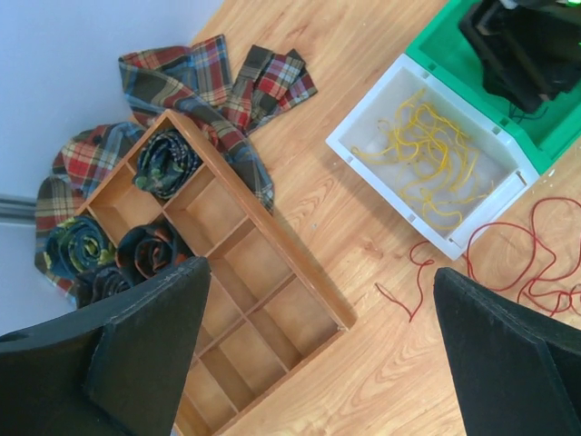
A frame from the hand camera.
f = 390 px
If you cut the picture in two and binned the half without the white bin at x=506, y=170, which half, left or right, did you bin?

left

Suppose the image is mirrored across its horizontal midline. Is the white bin at x=506, y=170 then right or left of centre?

right

